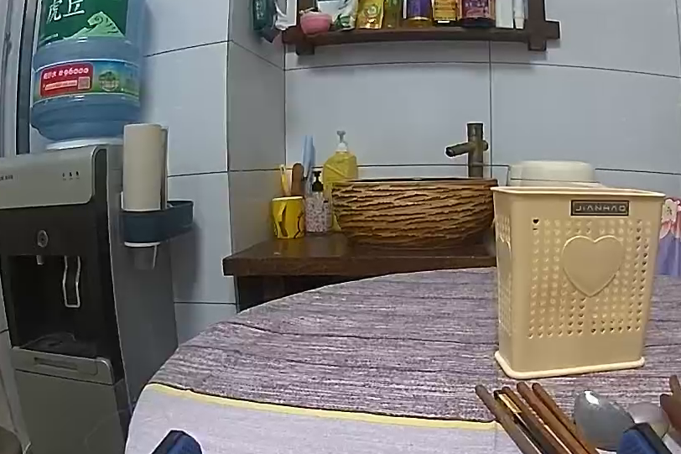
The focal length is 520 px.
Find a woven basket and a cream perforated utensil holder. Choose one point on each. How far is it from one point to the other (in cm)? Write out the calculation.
Woven basket: at (392, 210), depth ≈ 104.3 cm
Cream perforated utensil holder: at (578, 247), depth ≈ 39.9 cm
Offset across the image ≈ 21.0 cm
Depth offset = 104.3 − 39.9 = 64.4 cm
Straight-line distance = √(offset across the image² + depth offset²) = √(21.0² + 64.4²) = 67.7 cm
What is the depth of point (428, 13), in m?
1.26
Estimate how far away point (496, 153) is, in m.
1.42
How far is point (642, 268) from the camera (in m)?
0.41
